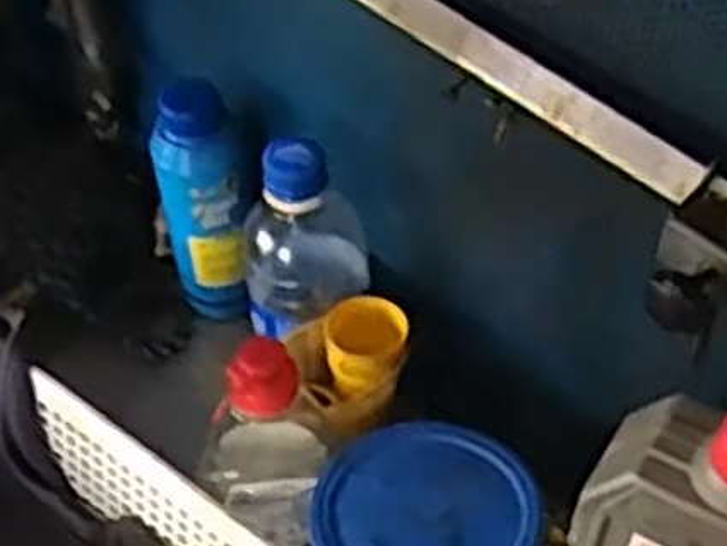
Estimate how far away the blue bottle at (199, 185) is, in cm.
74.4
